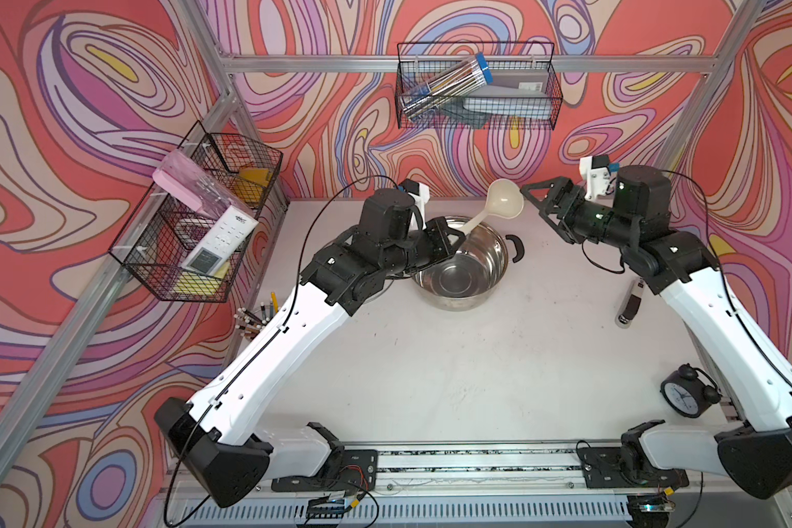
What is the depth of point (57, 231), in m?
0.542
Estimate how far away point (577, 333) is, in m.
0.930
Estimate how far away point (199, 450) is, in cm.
37.3
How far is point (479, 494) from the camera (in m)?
0.728
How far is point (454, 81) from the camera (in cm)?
80.6
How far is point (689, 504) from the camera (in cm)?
71.2
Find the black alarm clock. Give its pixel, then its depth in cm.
(673, 387), 81.3 cm
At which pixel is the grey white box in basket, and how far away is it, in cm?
(522, 92), 90.0 cm
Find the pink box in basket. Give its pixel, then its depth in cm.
(177, 170), 75.2 cm
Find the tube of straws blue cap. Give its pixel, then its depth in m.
(474, 74), 0.789 m
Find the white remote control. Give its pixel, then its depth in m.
(228, 232), 0.693 m
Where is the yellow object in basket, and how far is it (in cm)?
(250, 182), 79.2 cm
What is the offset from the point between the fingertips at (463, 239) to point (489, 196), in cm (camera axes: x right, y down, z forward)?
6.1, -9.2, 14.2
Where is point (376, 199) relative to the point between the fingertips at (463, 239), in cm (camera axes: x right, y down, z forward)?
-12.2, -5.4, -19.0
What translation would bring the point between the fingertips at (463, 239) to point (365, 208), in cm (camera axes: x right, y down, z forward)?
-13.5, -4.3, -19.2
